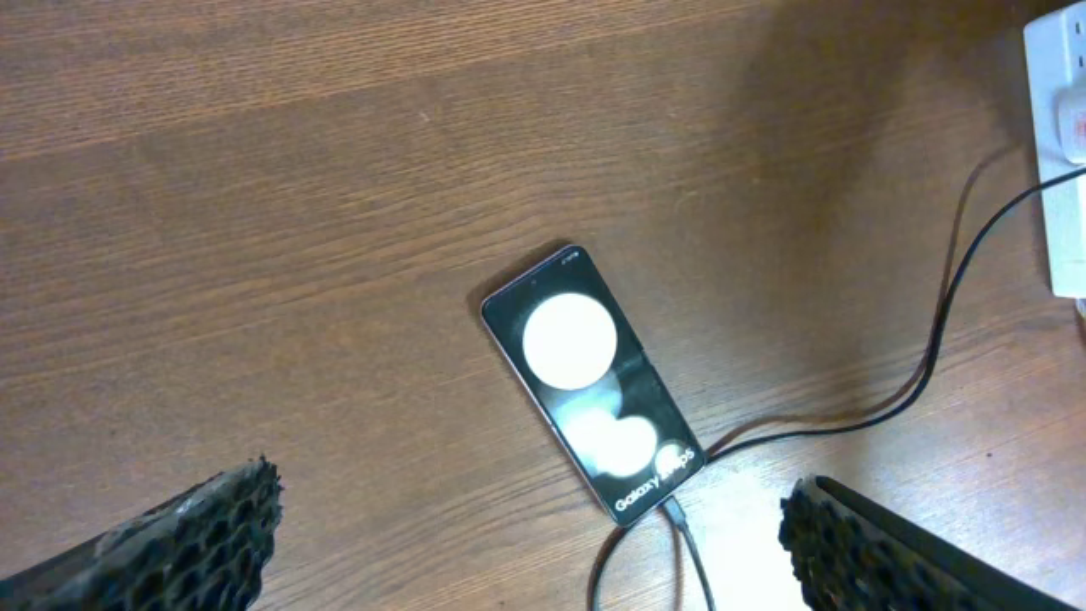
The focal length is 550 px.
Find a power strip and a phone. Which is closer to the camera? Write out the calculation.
Power strip: pixel (1058, 31), depth ≈ 37.6 cm
Phone: pixel (560, 328), depth ≈ 31.7 cm
Compare the depths: 31.7 < 37.6
Closer to the camera: phone
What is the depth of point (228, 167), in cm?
27.7
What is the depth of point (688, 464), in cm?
34.2
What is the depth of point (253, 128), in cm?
27.9
